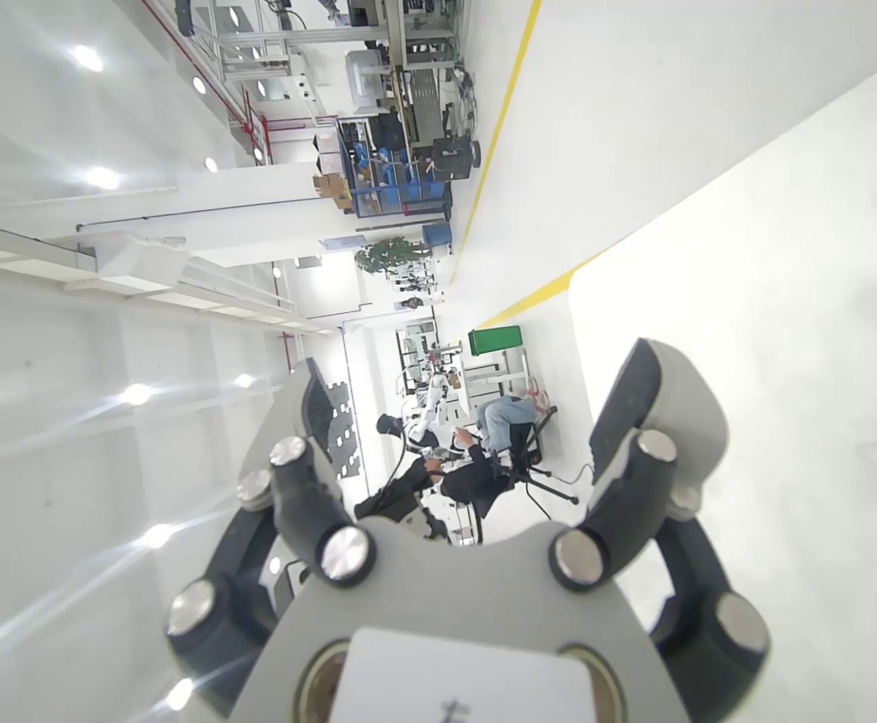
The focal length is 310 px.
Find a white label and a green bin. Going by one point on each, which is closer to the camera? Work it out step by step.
White label: at (397, 676), depth ≈ 4.4 cm
Green bin: at (501, 337), depth ≈ 277.2 cm
Compare the depths: 4.4 < 277.2
Answer: white label
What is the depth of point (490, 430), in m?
2.280
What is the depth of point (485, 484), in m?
2.180
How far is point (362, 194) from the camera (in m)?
4.506
